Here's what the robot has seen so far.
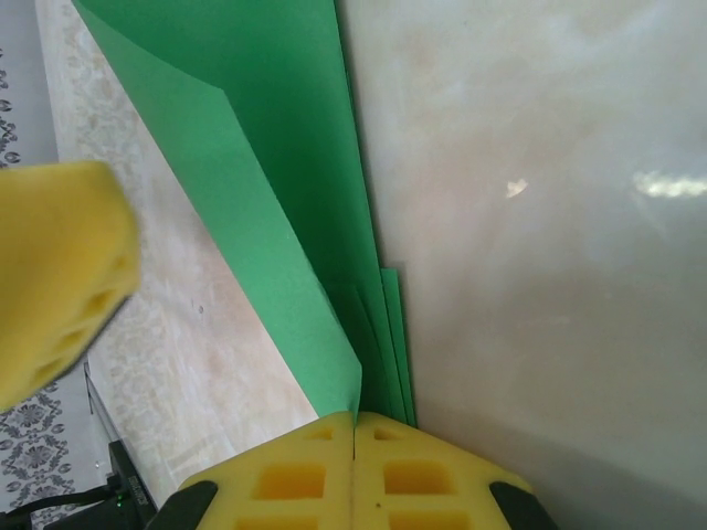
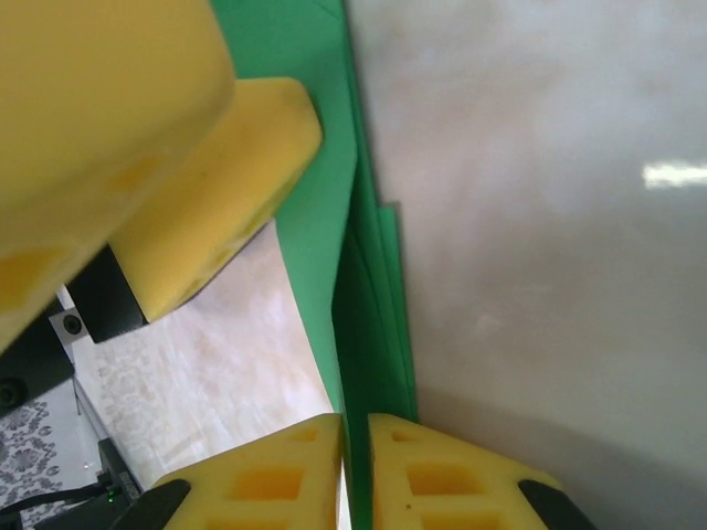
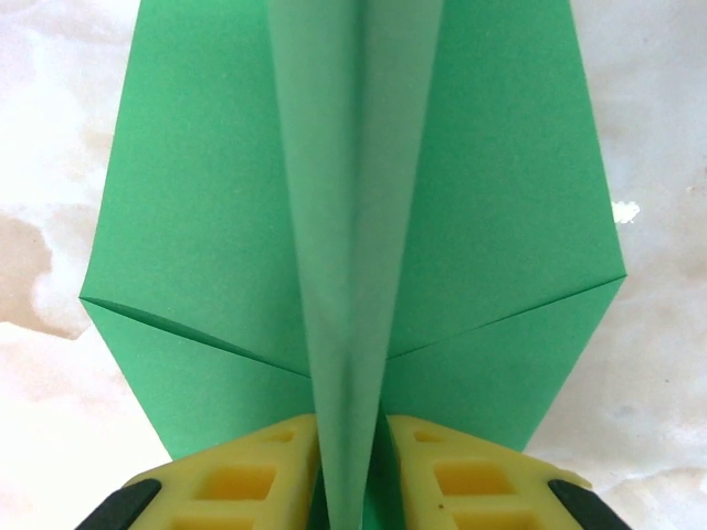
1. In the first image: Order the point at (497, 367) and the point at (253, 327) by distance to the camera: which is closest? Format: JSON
{"value": "point at (497, 367)"}
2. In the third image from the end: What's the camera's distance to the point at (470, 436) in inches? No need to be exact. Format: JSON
{"value_in": 3}
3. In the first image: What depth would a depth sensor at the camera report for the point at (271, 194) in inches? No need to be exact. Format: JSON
{"value_in": 3}
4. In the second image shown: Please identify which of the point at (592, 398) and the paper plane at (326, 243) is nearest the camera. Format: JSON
{"value": "point at (592, 398)"}
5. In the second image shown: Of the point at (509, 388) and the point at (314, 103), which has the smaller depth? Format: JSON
{"value": "point at (509, 388)"}
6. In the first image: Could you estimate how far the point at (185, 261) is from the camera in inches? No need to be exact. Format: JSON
{"value_in": 7}
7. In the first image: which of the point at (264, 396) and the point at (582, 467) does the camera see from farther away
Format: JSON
{"value": "point at (264, 396)"}
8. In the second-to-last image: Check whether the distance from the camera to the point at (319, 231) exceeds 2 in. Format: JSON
{"value": true}
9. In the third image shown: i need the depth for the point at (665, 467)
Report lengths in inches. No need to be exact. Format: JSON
{"value_in": 4}
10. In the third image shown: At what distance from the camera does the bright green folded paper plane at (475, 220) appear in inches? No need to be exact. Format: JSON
{"value_in": 3}
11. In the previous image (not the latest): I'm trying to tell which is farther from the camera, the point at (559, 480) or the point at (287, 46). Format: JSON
{"value": "point at (287, 46)"}
